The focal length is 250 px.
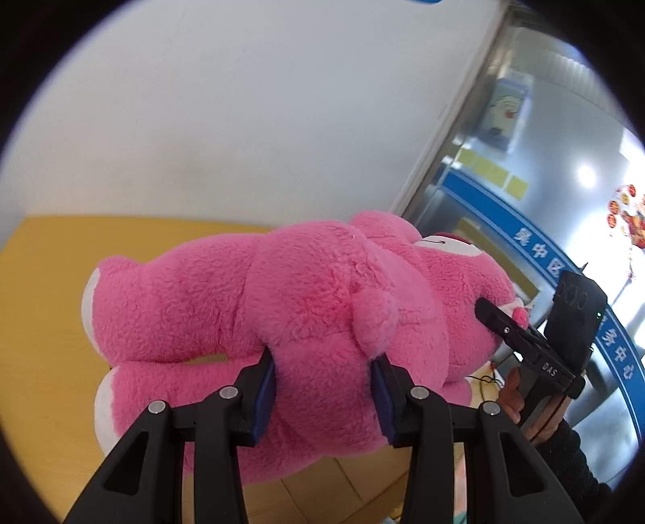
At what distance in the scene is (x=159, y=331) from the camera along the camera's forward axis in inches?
4.53

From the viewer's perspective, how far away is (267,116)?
531mm

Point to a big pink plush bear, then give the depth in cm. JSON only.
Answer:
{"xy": [302, 290], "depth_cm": 11.5}

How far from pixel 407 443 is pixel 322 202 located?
2.601 ft

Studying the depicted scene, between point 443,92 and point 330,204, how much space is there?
616 millimetres

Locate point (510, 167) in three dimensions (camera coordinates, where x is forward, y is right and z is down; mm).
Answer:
(628, 664, -394)

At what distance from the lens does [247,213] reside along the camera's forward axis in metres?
0.708

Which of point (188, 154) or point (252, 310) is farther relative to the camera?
point (188, 154)

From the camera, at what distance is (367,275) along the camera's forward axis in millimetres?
122

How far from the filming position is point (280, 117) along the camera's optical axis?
546 millimetres

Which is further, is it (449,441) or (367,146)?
(367,146)

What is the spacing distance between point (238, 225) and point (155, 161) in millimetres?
308

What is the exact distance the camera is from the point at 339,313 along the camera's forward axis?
11.2 cm

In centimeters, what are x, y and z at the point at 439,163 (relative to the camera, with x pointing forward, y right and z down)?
(83.2, 45.8, -45.3)

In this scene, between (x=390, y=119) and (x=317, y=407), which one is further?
(x=390, y=119)

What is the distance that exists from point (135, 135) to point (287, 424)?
0.674m

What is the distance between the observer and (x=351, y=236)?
0.428 ft

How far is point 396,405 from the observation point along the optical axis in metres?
0.073
